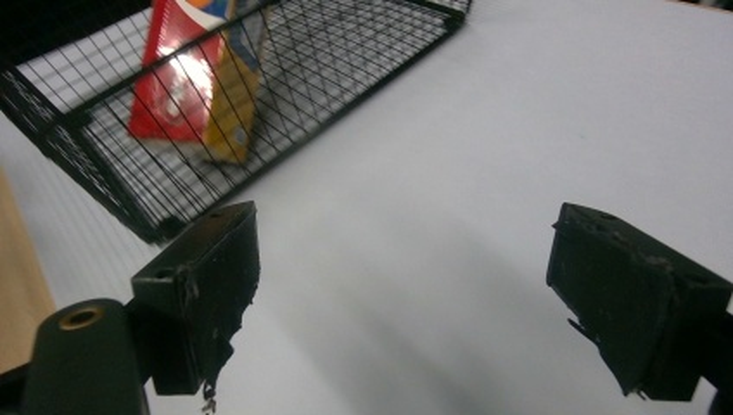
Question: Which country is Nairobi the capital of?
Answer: Nairobi is the capital of Kenya.

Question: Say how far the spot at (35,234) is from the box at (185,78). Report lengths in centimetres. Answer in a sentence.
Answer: The Euclidean distance from the spot at (35,234) to the box at (185,78) measures 15.9cm.

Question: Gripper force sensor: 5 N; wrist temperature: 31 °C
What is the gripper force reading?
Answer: 5 N

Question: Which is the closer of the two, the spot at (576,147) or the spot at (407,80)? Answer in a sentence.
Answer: Between the spot at (576,147) and the spot at (407,80), the one closer to the camera is the spot at (576,147).

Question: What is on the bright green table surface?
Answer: The table surface is white rather than green, and a black wire basket sits on it.

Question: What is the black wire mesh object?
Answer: It is a wire basket.

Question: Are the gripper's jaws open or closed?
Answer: The gripper's jaws are open.

